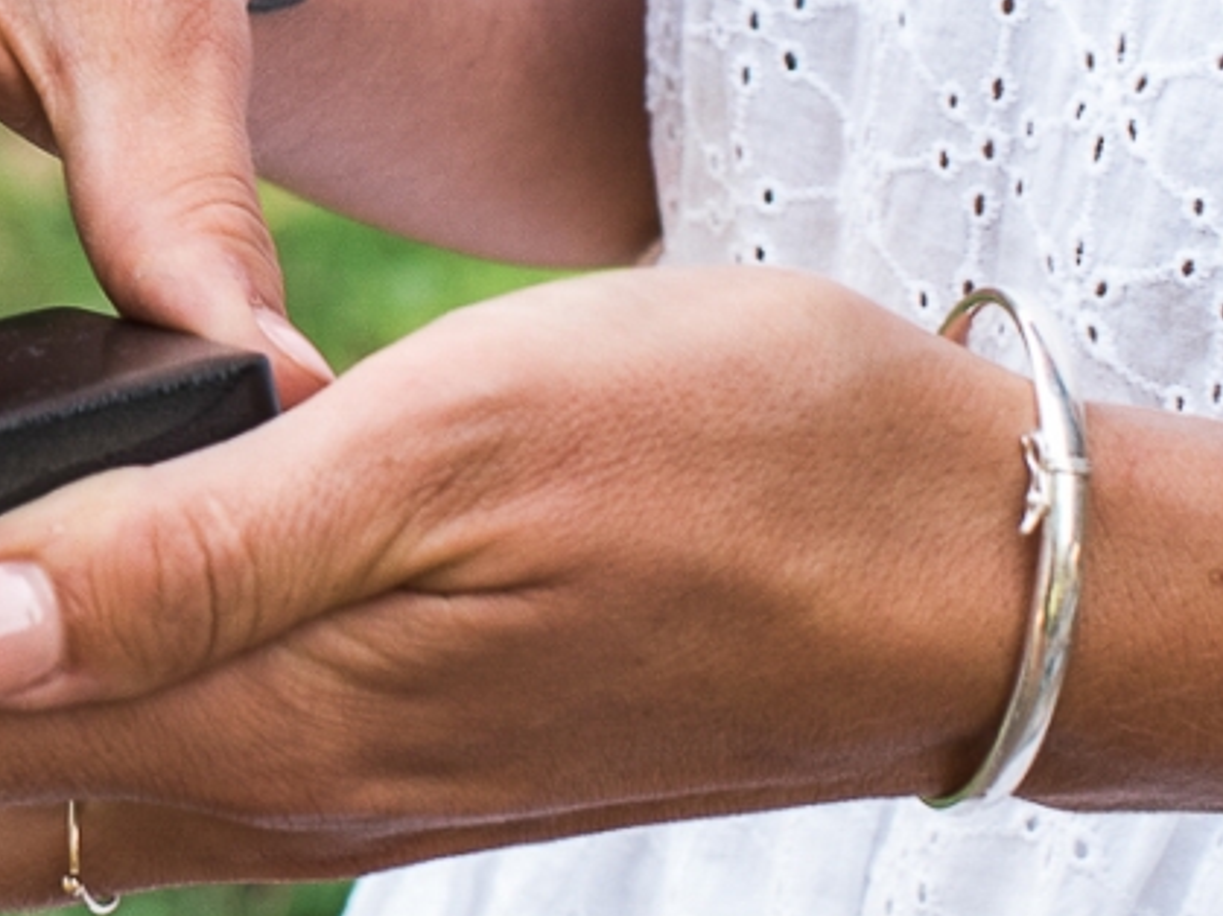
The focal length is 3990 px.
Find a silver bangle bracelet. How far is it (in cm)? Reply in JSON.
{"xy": [1058, 552], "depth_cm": 44.7}
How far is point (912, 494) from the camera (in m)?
0.453
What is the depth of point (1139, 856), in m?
0.547
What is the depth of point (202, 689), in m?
0.452
